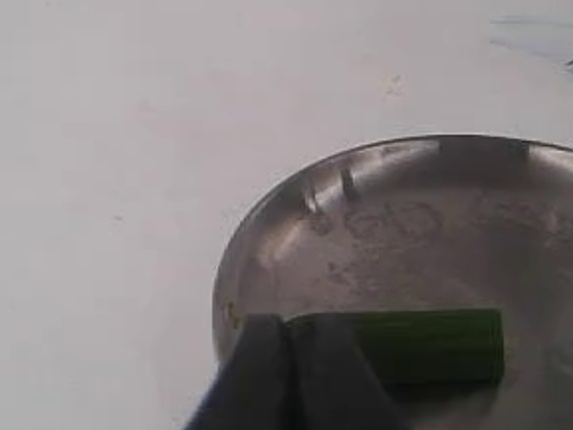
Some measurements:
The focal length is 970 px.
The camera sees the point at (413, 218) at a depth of 43 cm.
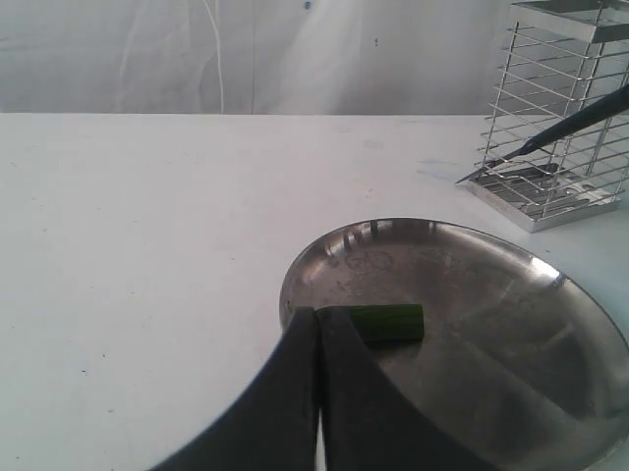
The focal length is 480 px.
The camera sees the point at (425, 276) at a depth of 42 cm.
